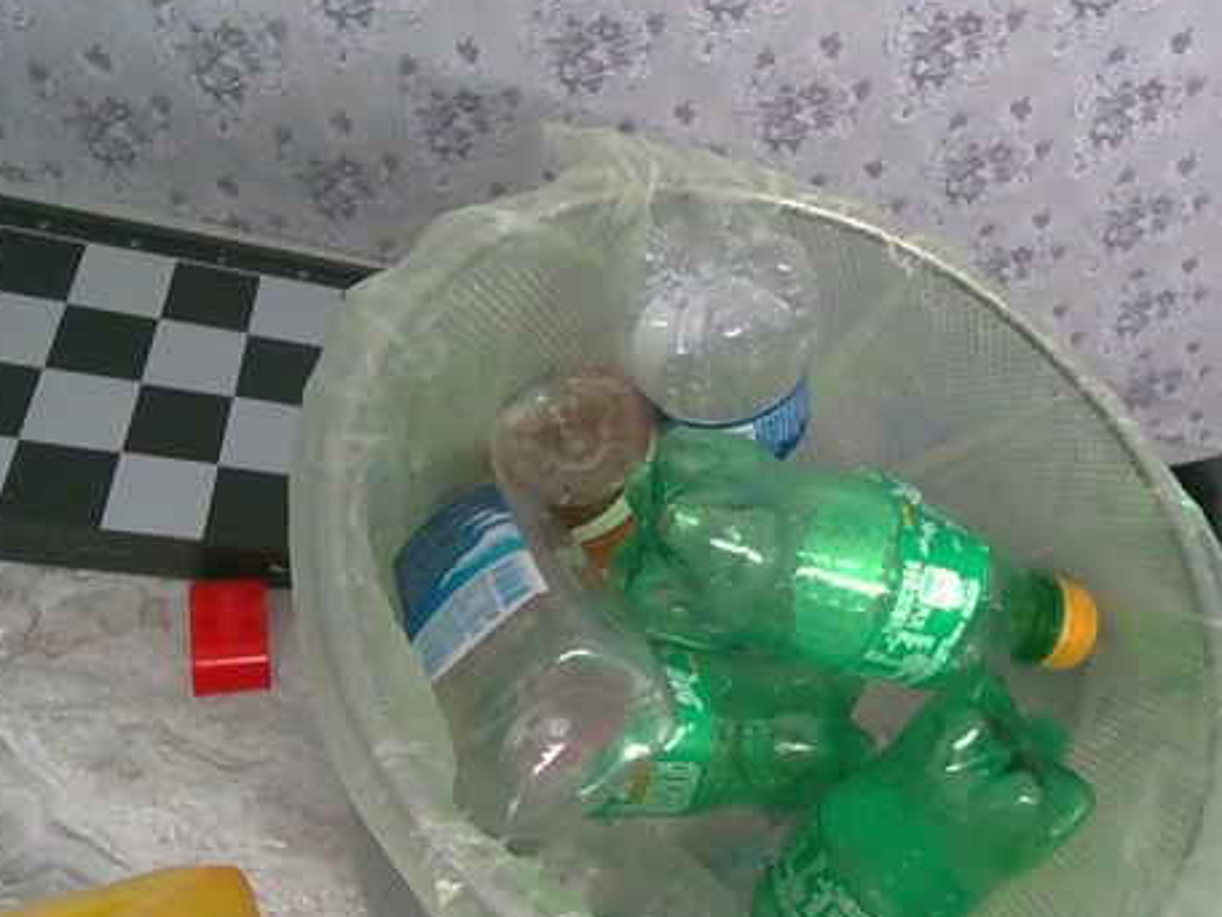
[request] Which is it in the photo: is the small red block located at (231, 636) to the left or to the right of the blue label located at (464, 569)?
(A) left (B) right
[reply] A
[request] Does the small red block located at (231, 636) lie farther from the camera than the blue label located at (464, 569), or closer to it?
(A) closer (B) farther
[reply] B
